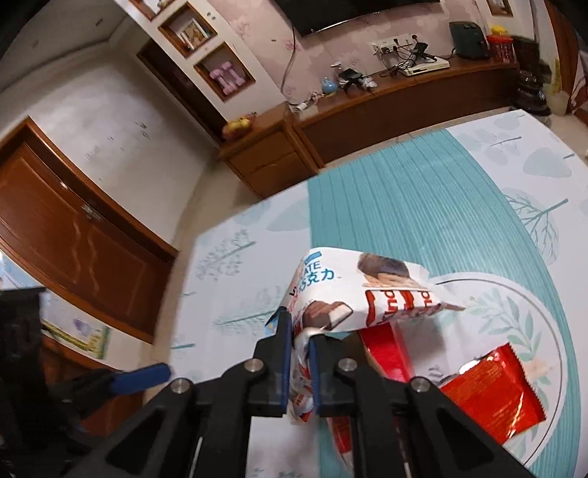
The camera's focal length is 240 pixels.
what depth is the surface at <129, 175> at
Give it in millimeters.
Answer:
1780
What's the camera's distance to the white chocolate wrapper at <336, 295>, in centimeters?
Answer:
10.5
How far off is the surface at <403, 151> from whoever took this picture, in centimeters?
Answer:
28.5
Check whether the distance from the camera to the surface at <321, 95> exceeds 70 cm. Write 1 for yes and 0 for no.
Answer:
1
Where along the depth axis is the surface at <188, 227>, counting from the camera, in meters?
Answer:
2.235
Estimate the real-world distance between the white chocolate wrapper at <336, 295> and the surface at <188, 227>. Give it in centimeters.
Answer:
239.0
